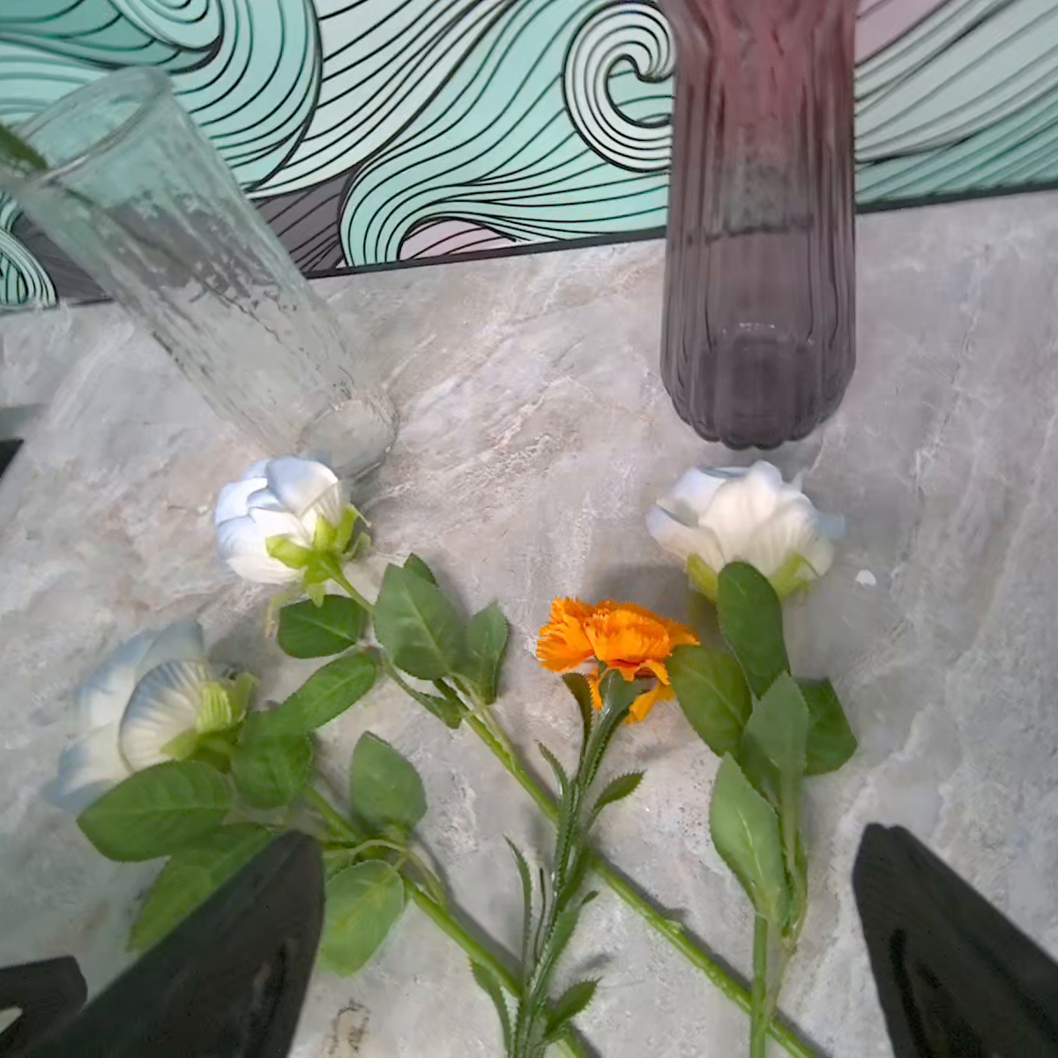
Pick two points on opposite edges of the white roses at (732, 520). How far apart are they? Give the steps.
Actual size ≈ 7.0 cm
Edges: (683, 473), (802, 588)
Apparent size = sqrt((802 - 683)^2 + (588 - 473)^2) = 165 px
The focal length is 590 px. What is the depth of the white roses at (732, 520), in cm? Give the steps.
Distance = focal length * actual size / apparent size = 590 * 7.0 / 165 = 25.0 cm
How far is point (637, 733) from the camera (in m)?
0.270
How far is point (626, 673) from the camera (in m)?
0.242
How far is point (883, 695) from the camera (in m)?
0.257
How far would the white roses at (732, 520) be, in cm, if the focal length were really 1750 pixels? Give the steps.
Distance = focal length * actual size / apparent size = 1750 * 7.0 / 165 = 74.2 cm
